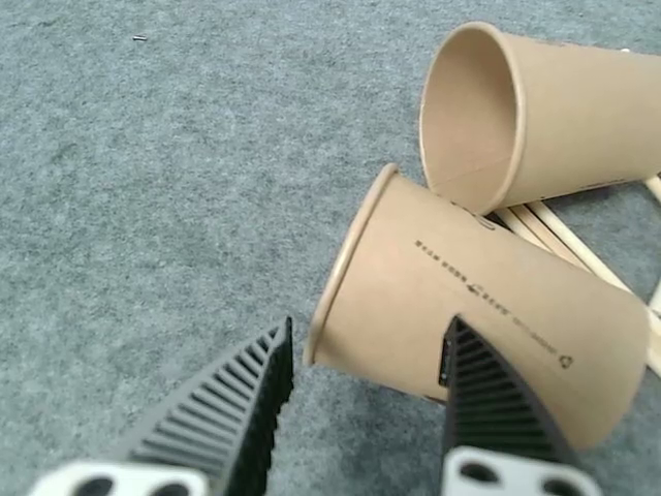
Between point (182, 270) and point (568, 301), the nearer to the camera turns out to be point (568, 301).
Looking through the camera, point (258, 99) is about two hundred fifty-three millimetres away.
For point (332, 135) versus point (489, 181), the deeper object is point (332, 135).
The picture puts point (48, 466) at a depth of one hundred sixty-two millimetres.
